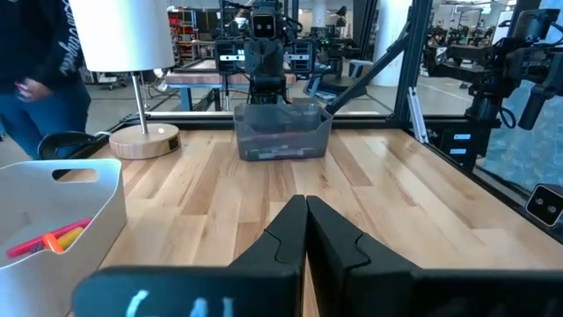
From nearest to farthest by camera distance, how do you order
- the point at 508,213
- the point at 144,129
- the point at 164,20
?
the point at 508,213, the point at 164,20, the point at 144,129

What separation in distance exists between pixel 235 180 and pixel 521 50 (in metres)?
0.706

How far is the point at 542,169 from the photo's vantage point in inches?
81.91

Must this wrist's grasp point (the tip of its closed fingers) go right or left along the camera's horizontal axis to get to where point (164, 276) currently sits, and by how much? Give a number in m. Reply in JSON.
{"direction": "left", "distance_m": 0.024}

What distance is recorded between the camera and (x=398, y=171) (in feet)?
1.749

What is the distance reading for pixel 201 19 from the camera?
3795mm

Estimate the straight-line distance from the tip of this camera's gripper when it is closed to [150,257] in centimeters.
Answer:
28.1

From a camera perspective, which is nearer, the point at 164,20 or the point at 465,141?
the point at 164,20

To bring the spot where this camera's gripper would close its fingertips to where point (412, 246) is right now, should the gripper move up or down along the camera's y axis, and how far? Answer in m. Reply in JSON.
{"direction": "down", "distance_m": 0.084}

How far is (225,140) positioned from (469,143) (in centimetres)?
66.0

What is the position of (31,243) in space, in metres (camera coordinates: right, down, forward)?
(-0.284, 0.092, 0.318)

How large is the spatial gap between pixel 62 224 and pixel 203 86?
1536 mm

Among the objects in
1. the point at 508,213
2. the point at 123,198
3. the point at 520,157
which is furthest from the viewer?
the point at 520,157

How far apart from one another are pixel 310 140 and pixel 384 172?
0.153m

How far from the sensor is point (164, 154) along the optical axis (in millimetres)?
585

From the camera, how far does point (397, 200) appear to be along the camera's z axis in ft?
1.438

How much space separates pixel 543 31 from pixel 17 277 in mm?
993

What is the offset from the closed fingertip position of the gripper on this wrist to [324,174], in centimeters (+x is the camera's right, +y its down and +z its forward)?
(6.3, 0.5, 40.5)

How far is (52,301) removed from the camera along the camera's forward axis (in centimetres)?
22.6

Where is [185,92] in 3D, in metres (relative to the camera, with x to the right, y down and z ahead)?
(-0.640, -0.451, 1.850)

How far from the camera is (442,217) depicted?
0.400 meters

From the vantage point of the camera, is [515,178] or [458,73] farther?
[515,178]

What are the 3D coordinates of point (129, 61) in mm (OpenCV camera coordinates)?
(-268, -174, 493)

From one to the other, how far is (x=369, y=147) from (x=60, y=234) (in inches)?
22.21

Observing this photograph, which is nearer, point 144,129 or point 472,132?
point 144,129

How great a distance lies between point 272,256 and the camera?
6.1 centimetres

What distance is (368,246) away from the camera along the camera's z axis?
6.7 centimetres
